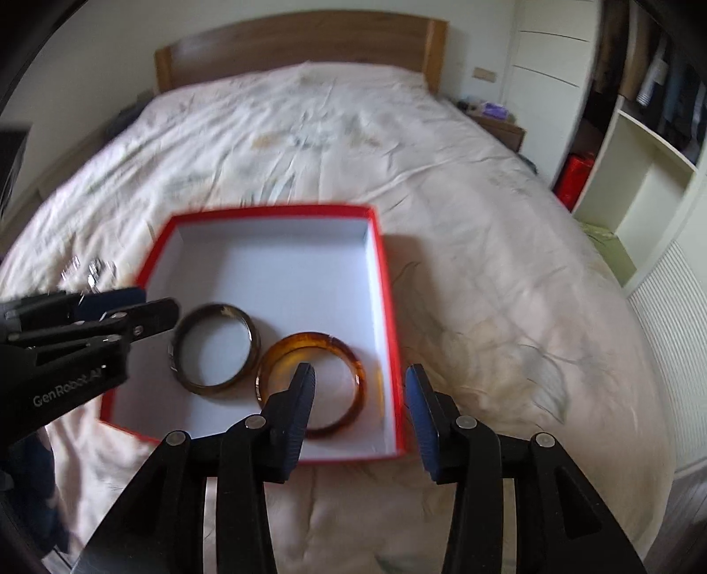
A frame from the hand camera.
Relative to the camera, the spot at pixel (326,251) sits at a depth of 251 millimetres.
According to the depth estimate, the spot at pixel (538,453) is 58 millimetres from the camera.
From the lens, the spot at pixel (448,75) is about 1250 millimetres away.
